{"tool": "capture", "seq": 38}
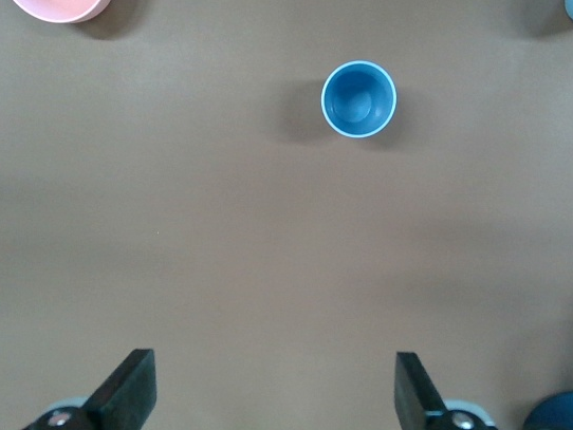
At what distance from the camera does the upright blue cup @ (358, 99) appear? Approx. 0.526 m
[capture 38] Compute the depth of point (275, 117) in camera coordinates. Approx. 0.542 m
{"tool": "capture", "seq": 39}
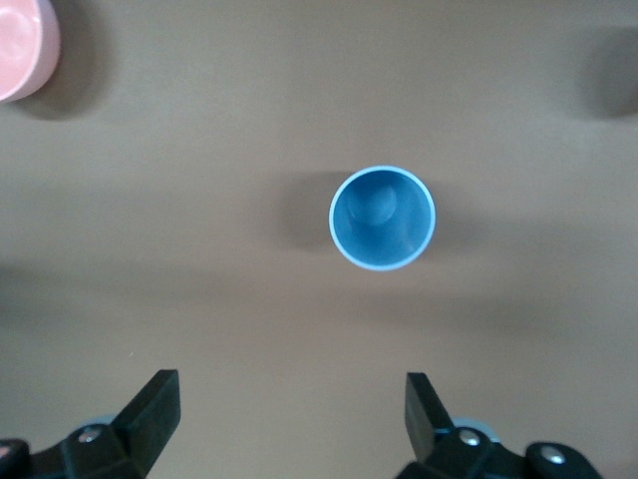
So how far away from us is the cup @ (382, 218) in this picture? Approx. 0.394 m
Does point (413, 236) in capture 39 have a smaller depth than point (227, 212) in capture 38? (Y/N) Y
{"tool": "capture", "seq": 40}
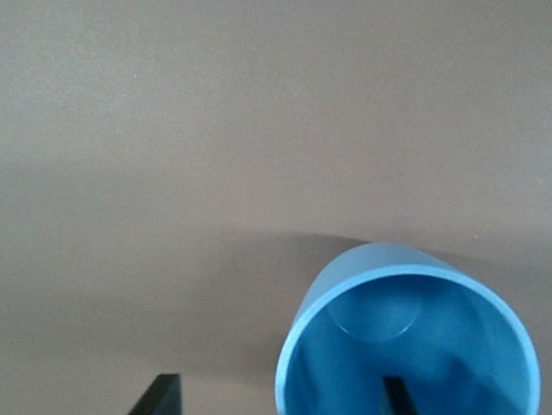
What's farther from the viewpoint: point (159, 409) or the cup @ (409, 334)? The cup @ (409, 334)
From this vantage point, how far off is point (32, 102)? Approx. 0.246 m
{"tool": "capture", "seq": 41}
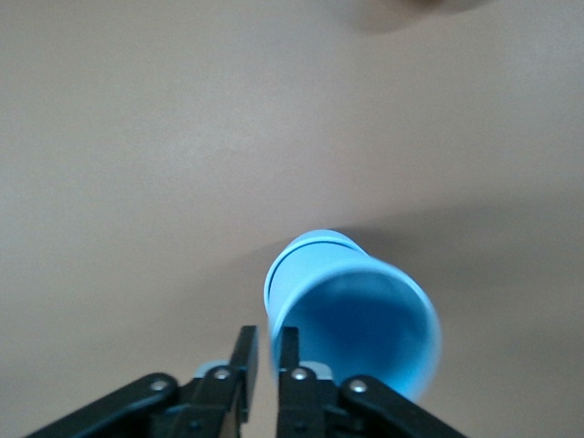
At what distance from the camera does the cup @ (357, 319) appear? Approx. 0.225 m
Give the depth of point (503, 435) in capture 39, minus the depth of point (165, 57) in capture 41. 0.129 m
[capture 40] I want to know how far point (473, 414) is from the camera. Approx. 0.158 m
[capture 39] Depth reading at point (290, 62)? Approx. 0.363 m
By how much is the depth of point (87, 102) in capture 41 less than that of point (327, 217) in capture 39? 0.071 m
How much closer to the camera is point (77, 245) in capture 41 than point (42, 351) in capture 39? 0.105 m
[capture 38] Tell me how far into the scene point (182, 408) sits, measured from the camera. Approx. 0.663 m
